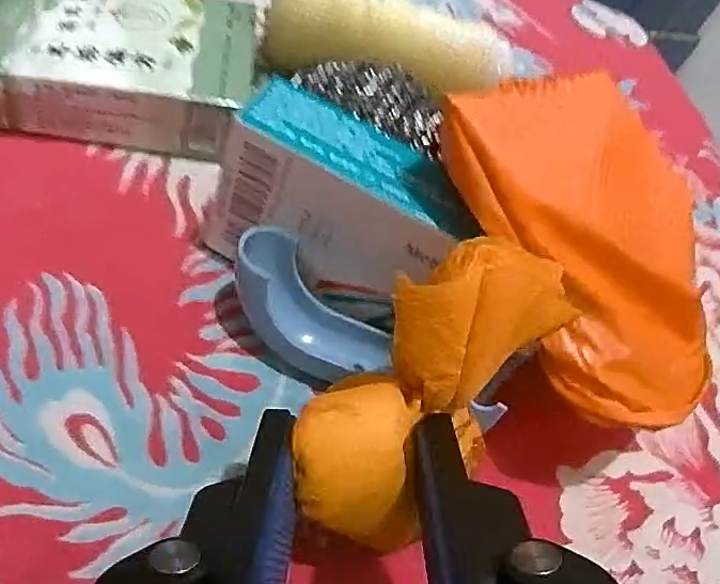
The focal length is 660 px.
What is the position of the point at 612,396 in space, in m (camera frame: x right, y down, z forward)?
(0.057, 0.024, 0.140)

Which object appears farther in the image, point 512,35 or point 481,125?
point 512,35

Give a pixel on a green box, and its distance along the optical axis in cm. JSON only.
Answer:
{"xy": [99, 62], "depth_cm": 17.3}

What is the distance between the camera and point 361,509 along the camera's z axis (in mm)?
117

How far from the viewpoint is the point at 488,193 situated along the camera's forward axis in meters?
0.131

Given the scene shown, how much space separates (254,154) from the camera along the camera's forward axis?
0.148 metres

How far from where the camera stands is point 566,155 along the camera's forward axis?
14.1cm

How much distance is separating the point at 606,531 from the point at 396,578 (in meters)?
0.065

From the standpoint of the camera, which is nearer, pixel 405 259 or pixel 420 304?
pixel 420 304

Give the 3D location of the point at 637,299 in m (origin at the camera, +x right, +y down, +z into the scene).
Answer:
(0.065, 0.002, 0.145)

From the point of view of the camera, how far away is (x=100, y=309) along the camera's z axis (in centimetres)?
15.9

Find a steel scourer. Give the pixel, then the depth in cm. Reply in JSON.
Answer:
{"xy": [377, 94], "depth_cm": 18.8}

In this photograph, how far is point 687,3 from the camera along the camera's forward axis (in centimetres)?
112.4

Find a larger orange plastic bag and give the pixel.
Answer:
(576, 256)

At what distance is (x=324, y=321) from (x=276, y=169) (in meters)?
0.040

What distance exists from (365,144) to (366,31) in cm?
6.5

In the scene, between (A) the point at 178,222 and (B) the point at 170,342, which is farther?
(A) the point at 178,222

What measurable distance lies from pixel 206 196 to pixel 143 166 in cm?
2.2

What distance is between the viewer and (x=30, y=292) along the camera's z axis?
6.09 inches

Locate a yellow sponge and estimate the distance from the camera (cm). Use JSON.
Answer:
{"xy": [377, 25], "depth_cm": 19.3}

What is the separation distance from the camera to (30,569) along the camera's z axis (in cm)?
11.9
